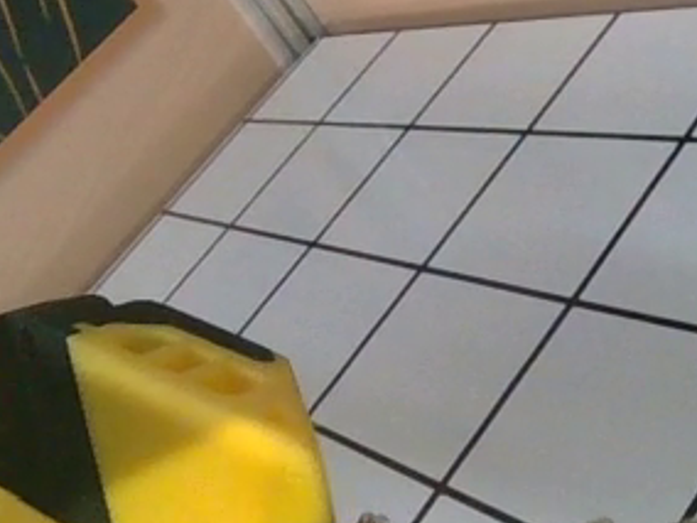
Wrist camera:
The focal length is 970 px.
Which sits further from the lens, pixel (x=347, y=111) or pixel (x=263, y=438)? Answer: pixel (x=347, y=111)
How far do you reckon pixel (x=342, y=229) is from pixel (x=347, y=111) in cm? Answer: 13.6 cm
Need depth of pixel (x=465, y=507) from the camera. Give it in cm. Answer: 37.7 cm
